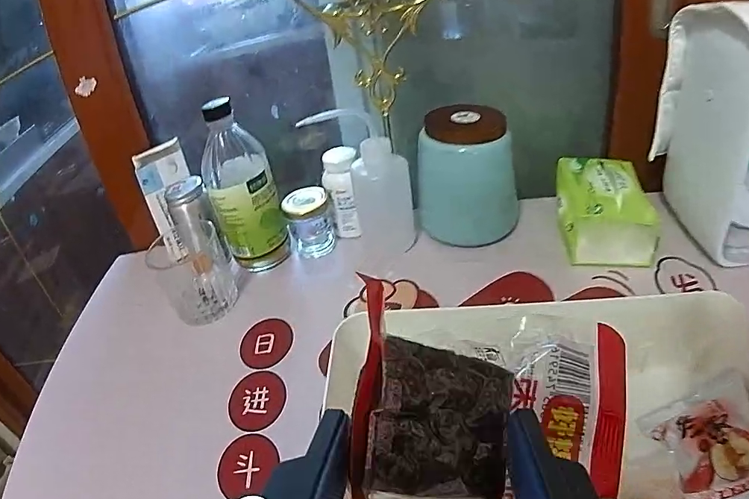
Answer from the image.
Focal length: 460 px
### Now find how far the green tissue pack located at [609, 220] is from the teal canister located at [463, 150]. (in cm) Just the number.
16.3

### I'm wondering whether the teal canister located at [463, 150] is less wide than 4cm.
No

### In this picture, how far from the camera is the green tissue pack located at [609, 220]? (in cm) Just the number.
43.3

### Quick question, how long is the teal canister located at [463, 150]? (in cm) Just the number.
15.5

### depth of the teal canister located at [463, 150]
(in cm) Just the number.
43.1

